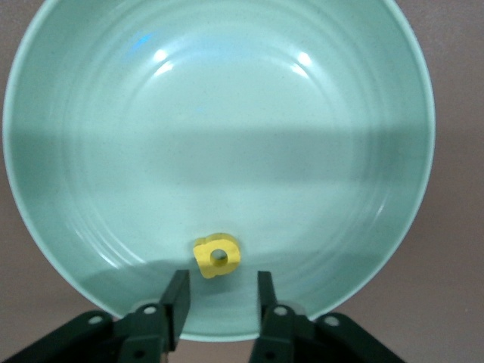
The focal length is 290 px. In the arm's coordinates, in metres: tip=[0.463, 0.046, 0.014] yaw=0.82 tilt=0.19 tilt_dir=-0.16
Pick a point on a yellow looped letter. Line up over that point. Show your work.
Yellow looped letter: pixel (217, 256)
Going straight down, the gripper lands at: (223, 275)
Gap right in the image ≈ -0.002 m
Gap up in the image ≈ 0.013 m
Image right, in the arm's axes = (cos(yaw), sin(yaw)) = (cos(0.82), sin(0.82)) = (0.682, 0.731)
Image up, in the arm's axes = (-sin(yaw), cos(yaw)) = (-0.731, 0.682)
Move = gap right × image right + gap up × image up = -0.002 × (0.682, 0.731) + 0.013 × (-0.731, 0.682) = (-0.011, 0.007) m
Goal = tip + move = (0.463, 0.046) + (-0.011, 0.007) = (0.452, 0.053) m
Length of the move = √((-0.011)² + 0.007²) = 0.013 m
Lined up already (within 0.02 m)? 0.013 < 0.02, so yes
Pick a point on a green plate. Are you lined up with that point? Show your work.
Green plate: pixel (91, 151)
Going straight down, the gripper lands at: (223, 275)
Gap right in the image ≈ -0.063 m
Gap up in the image ≈ 0.078 m
Image right, in the arm's axes = (cos(yaw), sin(yaw)) = (cos(0.82), sin(0.82)) = (0.682, 0.731)
Image up, in the arm's axes = (-sin(yaw), cos(yaw)) = (-0.731, 0.682)
Move = gap right × image right + gap up × image up = -0.063 × (0.682, 0.731) + 0.078 × (-0.731, 0.682) = (-0.100, 0.007) m
Goal = tip + move = (0.463, 0.046) + (-0.100, 0.007) = (0.363, 0.053) m
Length of the move = √((-0.100)² + 0.007²) = 0.100 m
Lined up (within 0.02 m)? 0.100 ≥ 0.02, so no
